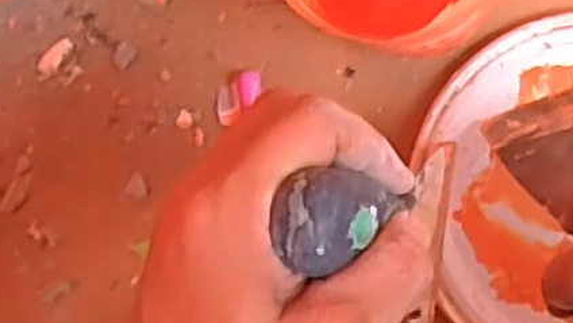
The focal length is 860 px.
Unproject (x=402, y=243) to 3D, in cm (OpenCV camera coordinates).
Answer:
(3.2, 2.3, 23.9)

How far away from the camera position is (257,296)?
0.745 feet

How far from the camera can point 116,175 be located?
0.473 metres

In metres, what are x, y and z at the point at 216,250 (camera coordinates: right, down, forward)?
(-0.017, 0.022, 0.227)

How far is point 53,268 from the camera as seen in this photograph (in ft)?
1.591

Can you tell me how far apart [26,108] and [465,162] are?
0.236 m

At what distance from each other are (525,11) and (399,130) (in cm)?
8.8

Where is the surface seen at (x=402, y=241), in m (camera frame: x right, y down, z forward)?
(0.032, 0.022, 0.240)

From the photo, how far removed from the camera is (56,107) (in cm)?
47.9

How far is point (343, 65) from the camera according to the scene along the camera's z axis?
440mm

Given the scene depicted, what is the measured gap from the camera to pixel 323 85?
444 millimetres

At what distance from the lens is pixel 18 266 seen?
48.9 centimetres

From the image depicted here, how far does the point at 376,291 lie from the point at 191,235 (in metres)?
0.050

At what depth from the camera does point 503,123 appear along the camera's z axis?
0.404 m

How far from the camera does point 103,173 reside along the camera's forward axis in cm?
47.5
